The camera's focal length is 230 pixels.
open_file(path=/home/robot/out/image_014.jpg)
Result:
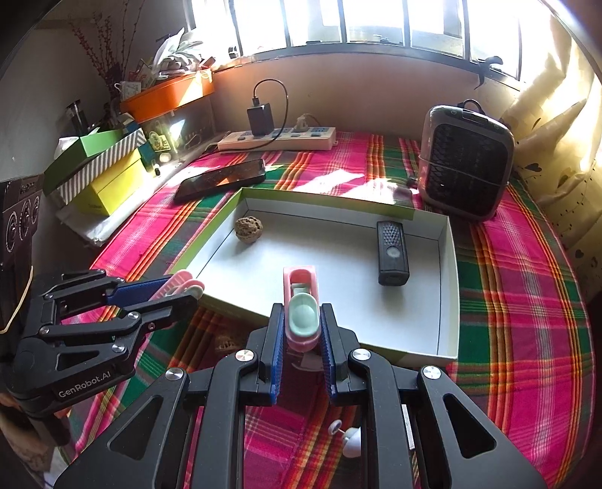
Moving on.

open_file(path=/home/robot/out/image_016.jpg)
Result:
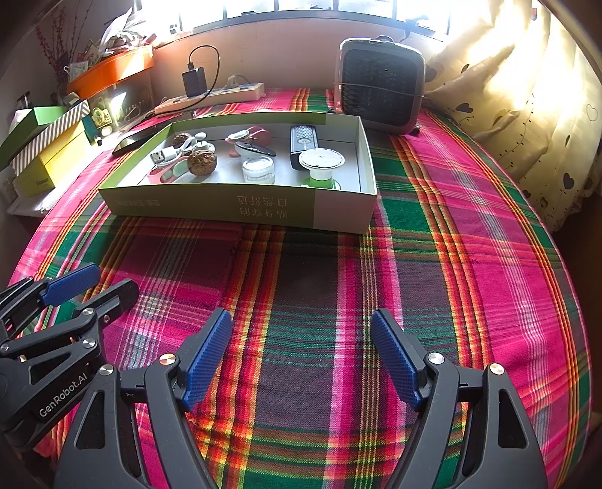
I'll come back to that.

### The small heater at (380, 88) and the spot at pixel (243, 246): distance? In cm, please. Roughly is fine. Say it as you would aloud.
twenty-five centimetres

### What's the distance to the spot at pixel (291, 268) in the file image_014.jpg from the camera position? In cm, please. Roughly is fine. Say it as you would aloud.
twelve centimetres

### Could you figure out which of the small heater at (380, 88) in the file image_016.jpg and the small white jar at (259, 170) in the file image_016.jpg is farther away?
the small heater

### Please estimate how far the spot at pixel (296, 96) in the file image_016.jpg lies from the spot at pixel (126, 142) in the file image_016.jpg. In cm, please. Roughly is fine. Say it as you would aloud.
thirty-four centimetres

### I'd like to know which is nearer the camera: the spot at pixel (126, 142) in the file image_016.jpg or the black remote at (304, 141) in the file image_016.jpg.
the black remote at (304, 141) in the file image_016.jpg

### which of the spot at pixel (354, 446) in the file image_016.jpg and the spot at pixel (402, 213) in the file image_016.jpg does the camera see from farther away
the spot at pixel (402, 213) in the file image_016.jpg

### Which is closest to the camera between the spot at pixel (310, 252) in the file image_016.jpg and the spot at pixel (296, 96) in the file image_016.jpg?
the spot at pixel (310, 252) in the file image_016.jpg

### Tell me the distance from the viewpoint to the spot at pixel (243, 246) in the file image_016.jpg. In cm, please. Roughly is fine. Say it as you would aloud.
fifteen centimetres

